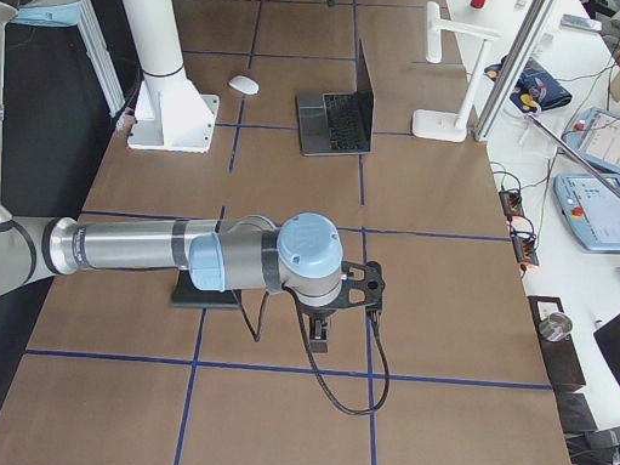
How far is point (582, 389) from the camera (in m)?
1.07
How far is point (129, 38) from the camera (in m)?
1.20
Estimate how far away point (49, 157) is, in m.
1.25
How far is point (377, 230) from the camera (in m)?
1.24
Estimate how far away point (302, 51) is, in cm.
173.0
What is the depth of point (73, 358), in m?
1.03
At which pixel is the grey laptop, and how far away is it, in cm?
(342, 122), 149.5 cm
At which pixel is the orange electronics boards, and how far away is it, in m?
(524, 244), 1.288 m
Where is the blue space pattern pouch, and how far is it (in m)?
(535, 89), 1.719 m
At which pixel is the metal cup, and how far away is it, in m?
(557, 325), 1.092 m
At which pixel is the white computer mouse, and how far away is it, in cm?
(246, 85), 157.0 cm
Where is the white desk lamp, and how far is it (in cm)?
(426, 125), 145.4 cm
